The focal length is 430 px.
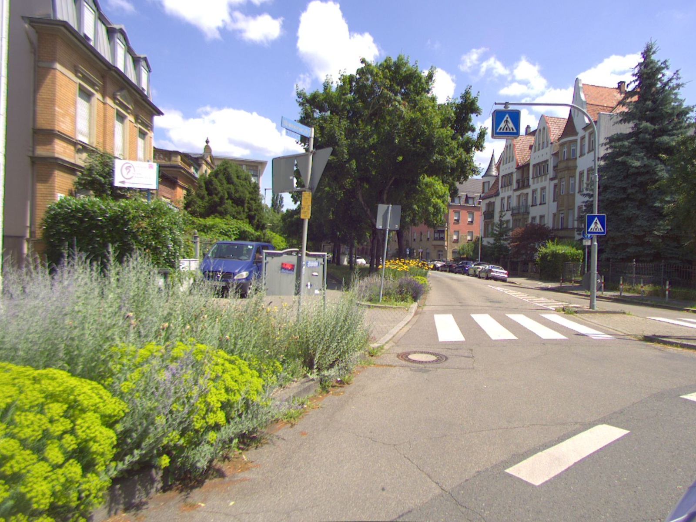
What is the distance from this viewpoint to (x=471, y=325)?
952 centimetres

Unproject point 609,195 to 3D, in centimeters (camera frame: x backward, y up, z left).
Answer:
(-2503, 378, -1567)

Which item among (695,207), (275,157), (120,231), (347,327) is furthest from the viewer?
(695,207)

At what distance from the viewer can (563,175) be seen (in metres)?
43.2

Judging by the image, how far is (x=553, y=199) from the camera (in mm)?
48005

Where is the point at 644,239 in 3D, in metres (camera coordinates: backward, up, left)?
(-24.33, 1.21, -17.36)

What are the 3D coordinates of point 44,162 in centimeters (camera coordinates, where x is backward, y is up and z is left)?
(-1378, 292, 931)

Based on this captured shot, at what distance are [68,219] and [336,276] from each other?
18611mm

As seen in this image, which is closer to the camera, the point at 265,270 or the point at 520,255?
the point at 265,270

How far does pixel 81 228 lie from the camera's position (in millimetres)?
12710

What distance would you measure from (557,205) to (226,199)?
3731 centimetres

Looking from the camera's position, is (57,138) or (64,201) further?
(57,138)

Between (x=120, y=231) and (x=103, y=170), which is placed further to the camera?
(x=103, y=170)

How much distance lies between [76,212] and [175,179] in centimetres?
1291

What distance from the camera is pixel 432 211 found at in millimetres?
27160

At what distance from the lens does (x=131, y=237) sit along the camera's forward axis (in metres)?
12.3

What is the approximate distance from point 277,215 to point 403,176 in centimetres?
3706

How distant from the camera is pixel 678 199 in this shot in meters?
23.6

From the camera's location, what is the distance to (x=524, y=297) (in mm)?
17390

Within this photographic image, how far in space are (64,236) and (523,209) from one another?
53.1 meters

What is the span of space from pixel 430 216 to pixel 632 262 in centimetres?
1348

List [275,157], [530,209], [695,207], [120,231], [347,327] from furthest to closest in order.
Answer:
1. [530,209]
2. [695,207]
3. [120,231]
4. [347,327]
5. [275,157]

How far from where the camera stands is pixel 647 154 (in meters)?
23.8
